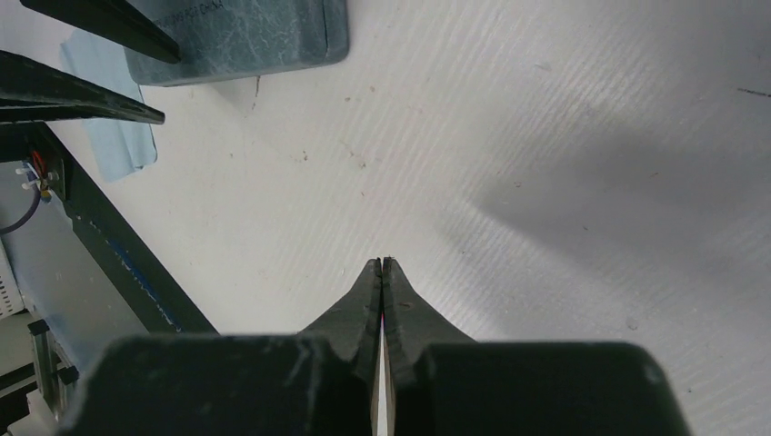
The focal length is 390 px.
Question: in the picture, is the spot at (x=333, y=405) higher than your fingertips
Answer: No

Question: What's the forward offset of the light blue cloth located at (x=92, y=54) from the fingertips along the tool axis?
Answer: 0.25 meters

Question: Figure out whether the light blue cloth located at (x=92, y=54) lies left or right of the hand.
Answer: Left

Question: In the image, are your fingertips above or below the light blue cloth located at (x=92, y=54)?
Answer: Below

